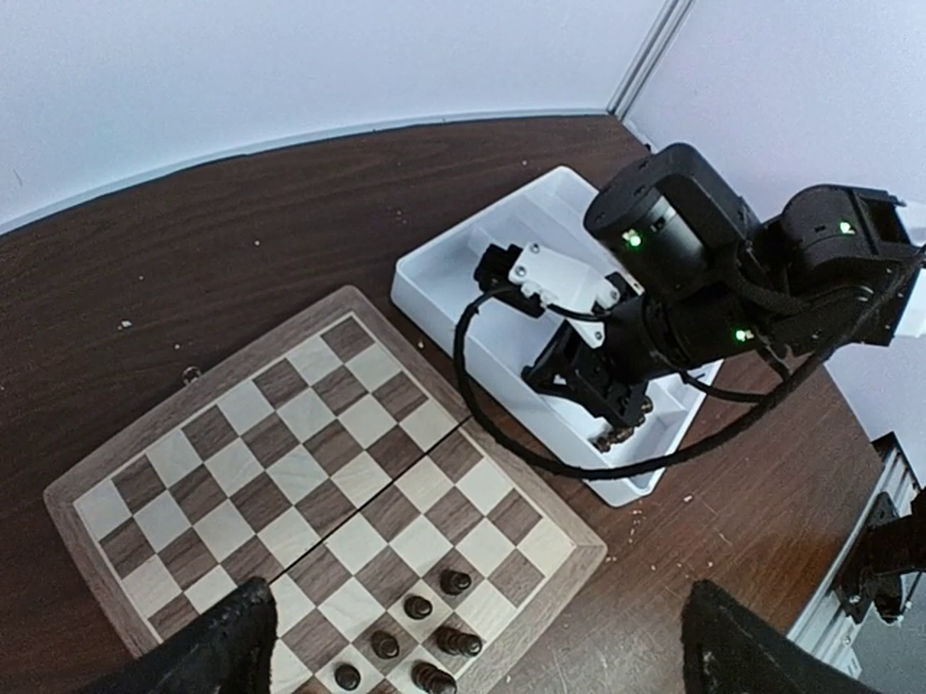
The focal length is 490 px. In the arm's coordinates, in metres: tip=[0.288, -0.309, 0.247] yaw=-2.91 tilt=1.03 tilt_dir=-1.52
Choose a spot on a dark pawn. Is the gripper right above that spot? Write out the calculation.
Dark pawn: at (345, 675)
Where the gripper would land: (384, 628)
Offset right in the image ~ -0.022 m
Offset up in the image ~ -0.032 m
Image right, in the arm's axes = (cos(yaw), sin(yaw)) = (cos(-2.91), sin(-2.91)) = (-0.973, -0.230)
Image up, in the arm's axes = (-sin(yaw), cos(yaw)) = (0.230, -0.973)
Move = offset right * image right + offset up * image up = -0.022 * (-0.973, -0.230) + (-0.032) * (0.230, -0.973) = (0.014, 0.036) m
Goal = tip + move = (0.288, -0.309) + (0.014, 0.036) = (0.302, -0.273) m
Distance to move = sqrt(0.014**2 + 0.036**2) = 0.039 m
Lined up (within 0.02 m)? 0.039 >= 0.02, so no
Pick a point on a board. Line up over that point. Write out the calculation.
Board: at (323, 469)
Where the gripper would land: (384, 628)
Offset right in the image ~ -0.046 m
Offset up in the image ~ 0.099 m
Image right, in the arm's axes = (cos(yaw), sin(yaw)) = (cos(-2.91), sin(-2.91)) = (-0.973, -0.230)
Image up, in the arm's axes = (-sin(yaw), cos(yaw)) = (0.230, -0.973)
Move = offset right * image right + offset up * image up = -0.046 * (-0.973, -0.230) + 0.099 * (0.230, -0.973) = (0.068, -0.086) m
Goal = tip + move = (0.288, -0.309) + (0.068, -0.086) = (0.356, -0.395) m
Distance to move = sqrt(0.068**2 + (-0.086)**2) = 0.110 m
Lined up already (within 0.02 m)? 0.110 >= 0.02, so no
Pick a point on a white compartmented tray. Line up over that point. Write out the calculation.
White compartmented tray: at (536, 224)
Where the gripper would land: (384, 628)
Offset right in the image ~ 0.120 m
Offset up in the image ~ 0.381 m
Image right, in the arm's axes = (cos(yaw), sin(yaw)) = (cos(-2.91), sin(-2.91)) = (-0.973, -0.230)
Image up, in the arm's axes = (-sin(yaw), cos(yaw)) = (0.230, -0.973)
Move = offset right * image right + offset up * image up = 0.120 * (-0.973, -0.230) + 0.381 * (0.230, -0.973) = (-0.029, -0.398) m
Goal = tip + move = (0.288, -0.309) + (-0.029, -0.398) = (0.259, -0.707) m
Distance to move = sqrt((-0.029)**2 + (-0.398)**2) = 0.399 m
Lined up already (within 0.02 m)? 0.399 >= 0.02, so no
